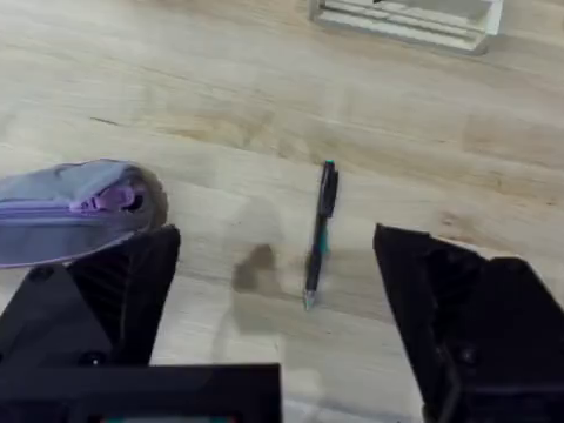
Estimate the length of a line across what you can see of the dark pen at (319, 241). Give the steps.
Physical span ≈ 14.7 cm
Edge pixels: (308, 309), (333, 161)
Span in the image = √((333 - 308)² + (309 - 161)²) = 150 px
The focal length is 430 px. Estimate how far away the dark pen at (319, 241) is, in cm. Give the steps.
Depth = focal length · physical span / span in the image = 430 · 14.7 / 150 = 42.1 cm
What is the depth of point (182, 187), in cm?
43.2
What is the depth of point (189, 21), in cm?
46.1
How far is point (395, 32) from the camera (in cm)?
44.8
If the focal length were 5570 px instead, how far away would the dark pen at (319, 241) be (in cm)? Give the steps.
Depth = focal length · physical span / span in the image = 5570 · 14.7 / 150 = 545.9 cm
